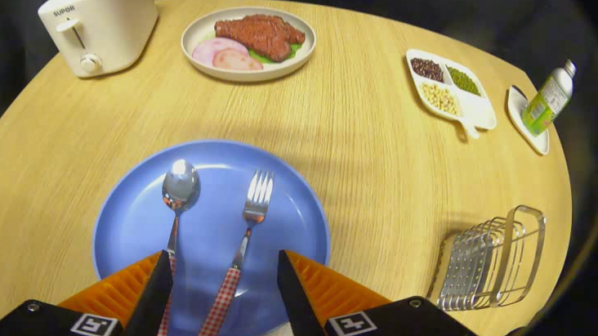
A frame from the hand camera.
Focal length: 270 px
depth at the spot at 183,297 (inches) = 7.1
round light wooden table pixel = 374,172
